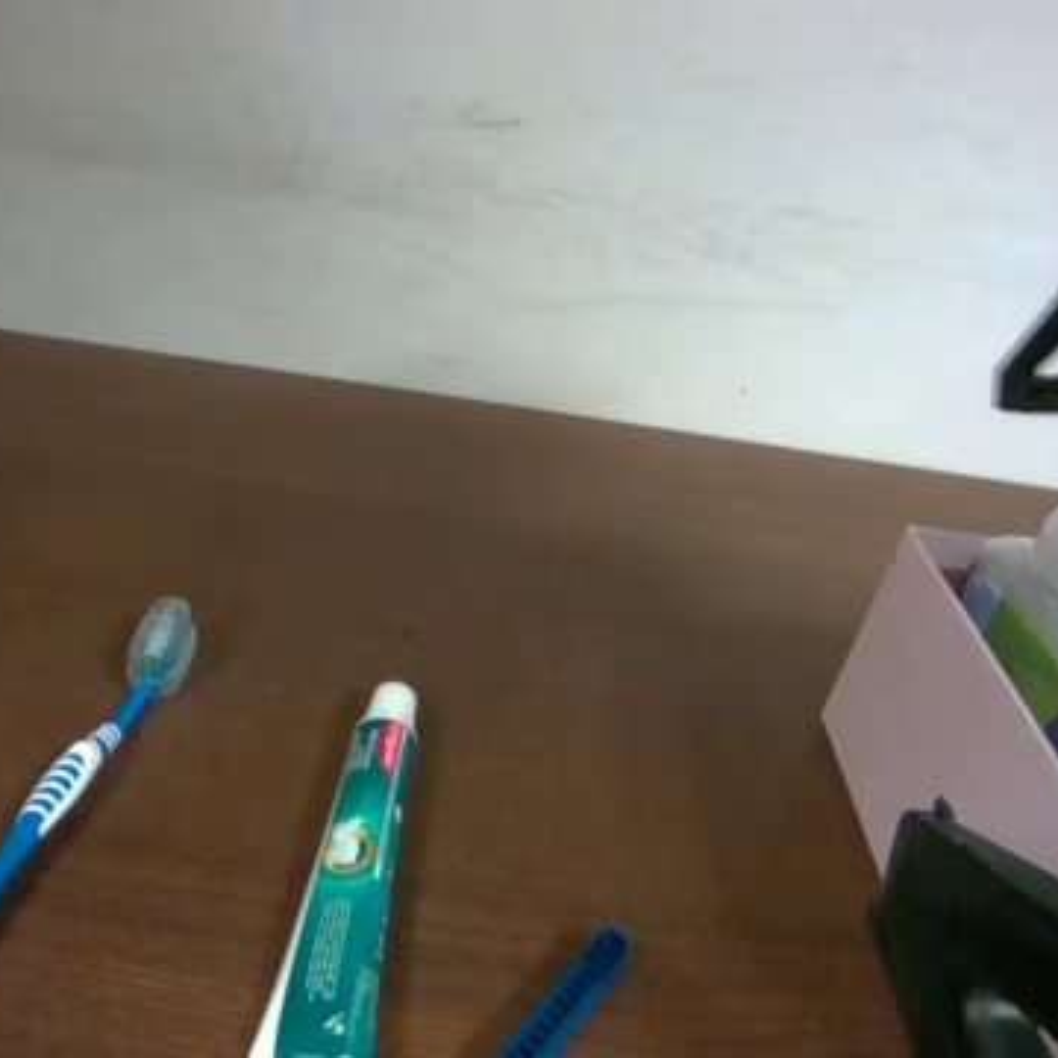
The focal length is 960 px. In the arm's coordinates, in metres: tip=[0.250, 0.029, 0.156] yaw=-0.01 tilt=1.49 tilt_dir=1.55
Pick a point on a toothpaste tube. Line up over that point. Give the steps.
Toothpaste tube: at (342, 880)
Spot straight below the gripper: below the picture
Error right in the picture: about -0.006 m
Error up in the picture: about 0.119 m
Picture right, in the arm's axes = (cos(yaw), sin(yaw)) = (cos(-0.01), sin(-0.01)) = (1.000, -0.010)
Picture up, in the arm's axes = (-sin(yaw), cos(yaw)) = (0.010, 1.000)
Move = error right * picture right + error up * picture up = -0.006 * (1.000, -0.010) + 0.119 * (0.010, 1.000) = (-0.005, 0.119) m
Goal = tip + move = (0.250, 0.029) + (-0.005, 0.119) = (0.245, 0.148) m
Length of the move = sqrt((-0.005)^2 + 0.119^2) = 0.119 m
Lined up before moving (within 0.02 m)? 0.119 >= 0.02, so no
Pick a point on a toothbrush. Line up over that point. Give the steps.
Toothbrush: at (89, 771)
Spot straight below the gripper: below the picture
Error right in the picture: about -0.090 m
Error up in the picture: about 0.156 m
Picture right, in the arm's axes = (cos(yaw), sin(yaw)) = (cos(-0.01), sin(-0.01)) = (1.000, -0.010)
Picture up, in the arm's axes = (-sin(yaw), cos(yaw)) = (0.010, 1.000)
Move = error right * picture right + error up * picture up = -0.090 * (1.000, -0.010) + 0.156 * (0.010, 1.000) = (-0.088, 0.157) m
Goal = tip + move = (0.250, 0.029) + (-0.088, 0.157) = (0.162, 0.186) m
Length of the move = sqrt((-0.088)^2 + 0.157^2) = 0.180 m
Lined up before moving (within 0.02 m)? 0.180 >= 0.02, so no
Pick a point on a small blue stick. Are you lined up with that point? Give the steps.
Small blue stick: at (571, 985)
Spot straight below the gripper: below the picture
Error right in the picture: about 0.060 m
Error up in the picture: about 0.097 m
Picture right, in the arm's axes = (cos(yaw), sin(yaw)) = (cos(-0.01), sin(-0.01)) = (1.000, -0.010)
Picture up, in the arm's axes = (-sin(yaw), cos(yaw)) = (0.010, 1.000)
Move = error right * picture right + error up * picture up = 0.060 * (1.000, -0.010) + 0.097 * (0.010, 1.000) = (0.061, 0.096) m
Goal = tip + move = (0.250, 0.029) + (0.061, 0.096) = (0.311, 0.125) m
Length of the move = sqrt(0.061^2 + 0.096^2) = 0.114 m
Lined up (within 0.02 m)? 0.114 >= 0.02, so no
